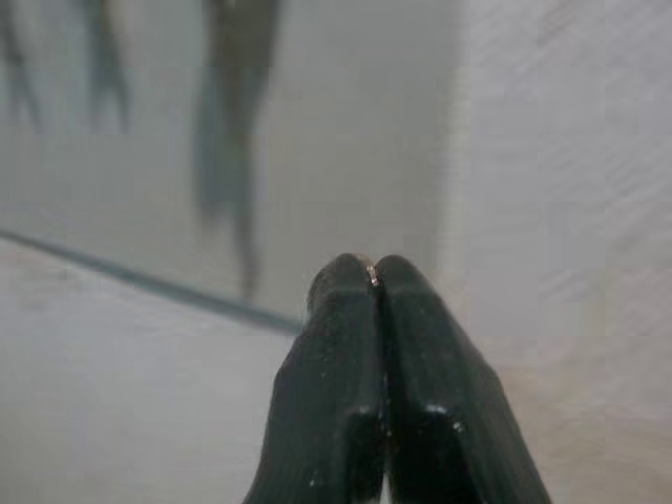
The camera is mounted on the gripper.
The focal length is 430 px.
* **camera proximity the spot at pixel (299, 46) vs the spot at pixel (196, 108):** The spot at pixel (299, 46)
* **real distance the spot at pixel (391, 270) to the spot at pixel (650, 299):** 6.3 cm
* **far object the spot at pixel (78, 114) vs the spot at pixel (371, 273):** The spot at pixel (78, 114)
* **the spot at pixel (158, 335) observed depth:** 20.3 cm
* **the spot at pixel (650, 299) camera range:** 10.0 cm
* **viewer distance to the spot at pixel (391, 270):** 9.8 cm
* **line length the spot at pixel (299, 46) to the spot at pixel (78, 114):** 11.5 cm
* **spatial distance the spot at pixel (196, 108) to the spot at pixel (371, 273):** 9.0 cm
